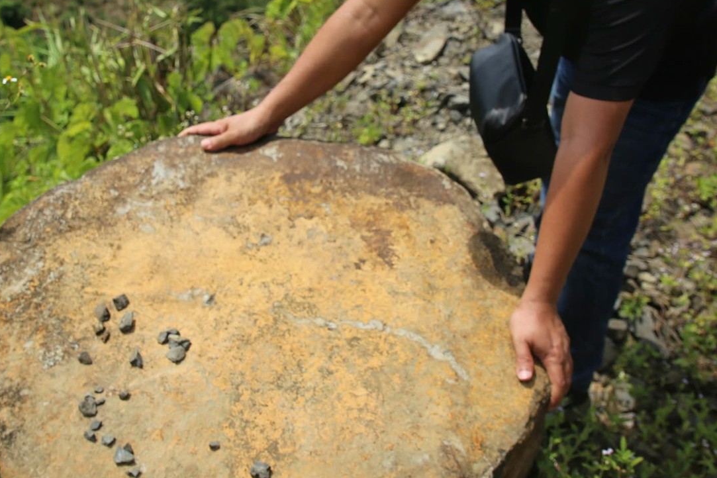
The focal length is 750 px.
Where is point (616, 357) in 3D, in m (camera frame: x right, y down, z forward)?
(0.94, 0.43, 2.86)

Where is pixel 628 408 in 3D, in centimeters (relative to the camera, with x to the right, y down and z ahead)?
(92, 58, 270)

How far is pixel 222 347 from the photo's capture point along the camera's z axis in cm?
187

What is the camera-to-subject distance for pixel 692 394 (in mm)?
2785

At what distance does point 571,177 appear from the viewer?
66.8 inches

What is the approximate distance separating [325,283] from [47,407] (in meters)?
0.75

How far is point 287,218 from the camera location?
215cm

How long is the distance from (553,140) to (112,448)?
4.64ft

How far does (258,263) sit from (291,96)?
1.65 feet

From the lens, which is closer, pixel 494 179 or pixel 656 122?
pixel 656 122

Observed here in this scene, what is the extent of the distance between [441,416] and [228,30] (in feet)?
7.76

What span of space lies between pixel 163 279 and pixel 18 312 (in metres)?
0.37

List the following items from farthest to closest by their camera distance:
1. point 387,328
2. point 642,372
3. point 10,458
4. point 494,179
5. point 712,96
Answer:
point 712,96
point 494,179
point 642,372
point 387,328
point 10,458

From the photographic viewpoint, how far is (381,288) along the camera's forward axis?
2.01 metres

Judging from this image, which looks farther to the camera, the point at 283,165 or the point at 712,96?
the point at 712,96

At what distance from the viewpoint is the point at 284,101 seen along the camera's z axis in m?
2.19

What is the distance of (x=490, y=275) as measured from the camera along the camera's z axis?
6.85 feet

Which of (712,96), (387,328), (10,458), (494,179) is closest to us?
(10,458)

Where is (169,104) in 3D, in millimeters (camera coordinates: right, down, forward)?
(-886, -631, 3417)

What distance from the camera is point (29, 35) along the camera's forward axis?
4.42m

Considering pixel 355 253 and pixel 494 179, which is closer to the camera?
pixel 355 253

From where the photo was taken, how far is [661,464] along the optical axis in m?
2.55

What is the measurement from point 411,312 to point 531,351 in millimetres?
308
